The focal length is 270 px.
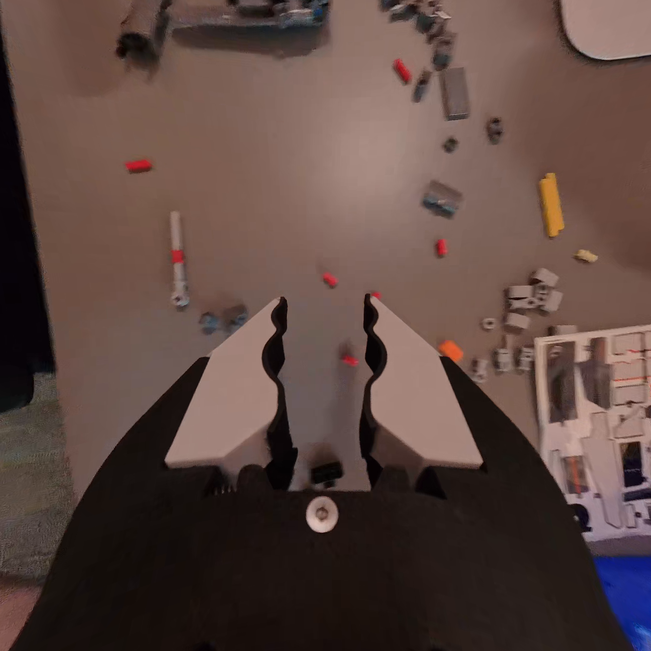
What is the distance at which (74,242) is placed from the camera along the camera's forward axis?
7.40 inches

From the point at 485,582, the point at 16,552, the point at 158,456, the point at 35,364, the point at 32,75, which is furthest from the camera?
the point at 16,552

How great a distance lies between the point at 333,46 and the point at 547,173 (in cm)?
17.5

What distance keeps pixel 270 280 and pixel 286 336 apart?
0.134ft

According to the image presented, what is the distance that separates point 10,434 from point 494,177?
147.3cm

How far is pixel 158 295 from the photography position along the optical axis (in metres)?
0.19

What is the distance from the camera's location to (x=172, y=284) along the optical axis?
0.623 ft

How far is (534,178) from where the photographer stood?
19.4 centimetres

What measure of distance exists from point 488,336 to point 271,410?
178mm

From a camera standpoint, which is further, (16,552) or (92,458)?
(16,552)

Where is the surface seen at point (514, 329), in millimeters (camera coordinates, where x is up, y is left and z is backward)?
(-3, -135, -194)

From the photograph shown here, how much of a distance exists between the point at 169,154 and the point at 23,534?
4.719 feet

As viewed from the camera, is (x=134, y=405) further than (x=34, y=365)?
No

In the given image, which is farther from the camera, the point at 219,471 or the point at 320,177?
the point at 320,177

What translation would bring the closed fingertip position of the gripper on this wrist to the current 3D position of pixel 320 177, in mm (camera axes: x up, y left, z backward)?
(89, 4, -39)

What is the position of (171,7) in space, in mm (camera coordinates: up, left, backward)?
(208, 101, -179)

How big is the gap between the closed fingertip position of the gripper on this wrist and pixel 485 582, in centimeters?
12.5

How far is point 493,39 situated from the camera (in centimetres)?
19.3

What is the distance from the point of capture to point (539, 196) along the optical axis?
0.637ft

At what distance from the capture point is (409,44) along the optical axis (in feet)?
0.63

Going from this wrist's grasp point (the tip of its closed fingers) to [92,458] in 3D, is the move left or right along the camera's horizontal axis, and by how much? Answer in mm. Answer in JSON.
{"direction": "left", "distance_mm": 161}

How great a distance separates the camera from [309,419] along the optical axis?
0.19m

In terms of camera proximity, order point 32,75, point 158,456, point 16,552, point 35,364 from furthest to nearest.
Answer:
point 16,552 > point 35,364 > point 32,75 > point 158,456

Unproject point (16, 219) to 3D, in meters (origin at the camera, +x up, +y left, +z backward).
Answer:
(0.104, 0.303, -0.268)

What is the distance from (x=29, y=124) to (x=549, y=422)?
16.26 inches

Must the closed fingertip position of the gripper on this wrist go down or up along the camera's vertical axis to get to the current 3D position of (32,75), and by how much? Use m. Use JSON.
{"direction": "up", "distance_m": 0.156}

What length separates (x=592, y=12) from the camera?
19.0 cm
